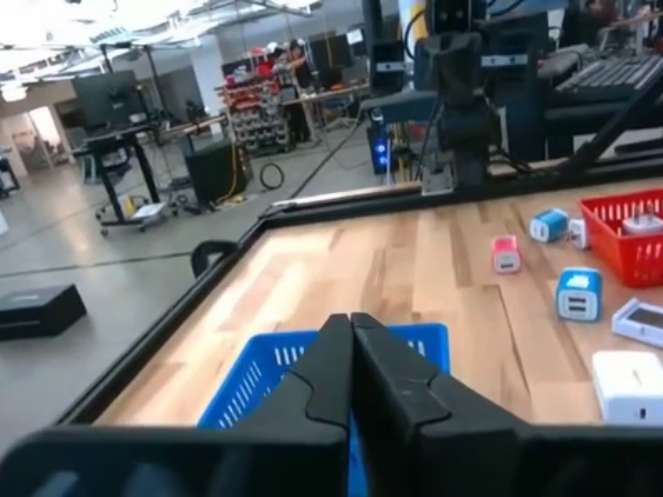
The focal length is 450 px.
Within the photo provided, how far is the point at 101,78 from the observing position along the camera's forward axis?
346.1cm

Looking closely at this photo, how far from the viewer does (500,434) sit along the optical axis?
0.134ft

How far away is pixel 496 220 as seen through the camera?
2.066ft

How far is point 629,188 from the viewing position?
2.082ft

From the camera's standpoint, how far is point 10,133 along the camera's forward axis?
4873 mm

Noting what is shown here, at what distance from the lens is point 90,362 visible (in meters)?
2.133

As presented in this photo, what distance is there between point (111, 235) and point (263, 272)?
4095 mm

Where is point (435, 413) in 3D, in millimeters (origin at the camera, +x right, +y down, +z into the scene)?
(14, 22, 61)

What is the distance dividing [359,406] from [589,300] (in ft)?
1.174

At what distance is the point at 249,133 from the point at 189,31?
49.13 inches

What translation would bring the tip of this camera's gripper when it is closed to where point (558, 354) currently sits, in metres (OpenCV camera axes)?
(0.173, 0.063, 0.246)

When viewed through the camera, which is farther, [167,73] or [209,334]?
[167,73]

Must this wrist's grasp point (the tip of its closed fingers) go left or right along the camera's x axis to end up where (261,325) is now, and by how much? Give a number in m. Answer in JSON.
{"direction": "left", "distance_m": 0.082}

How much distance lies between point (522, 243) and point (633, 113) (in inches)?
11.13

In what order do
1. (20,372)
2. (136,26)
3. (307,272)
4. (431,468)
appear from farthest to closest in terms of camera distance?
(136,26) > (20,372) > (307,272) > (431,468)

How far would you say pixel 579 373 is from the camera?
33.3 centimetres

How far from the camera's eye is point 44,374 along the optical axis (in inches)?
82.88

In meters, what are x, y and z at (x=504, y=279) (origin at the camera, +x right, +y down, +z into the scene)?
(0.182, 0.033, 0.479)

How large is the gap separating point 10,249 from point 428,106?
4959 mm

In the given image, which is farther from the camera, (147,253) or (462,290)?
(147,253)

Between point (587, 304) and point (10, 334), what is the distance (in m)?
3.127

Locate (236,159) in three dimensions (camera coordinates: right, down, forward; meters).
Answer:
(-0.942, -0.881, 4.395)

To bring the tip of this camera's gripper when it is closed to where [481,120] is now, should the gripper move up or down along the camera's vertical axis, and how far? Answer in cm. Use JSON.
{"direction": "up", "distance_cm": 20.7}

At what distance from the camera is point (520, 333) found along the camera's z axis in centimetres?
39.0

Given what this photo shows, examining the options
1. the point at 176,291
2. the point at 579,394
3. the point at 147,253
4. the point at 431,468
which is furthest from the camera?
the point at 147,253

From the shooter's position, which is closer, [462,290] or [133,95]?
[462,290]

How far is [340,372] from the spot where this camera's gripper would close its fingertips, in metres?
0.036
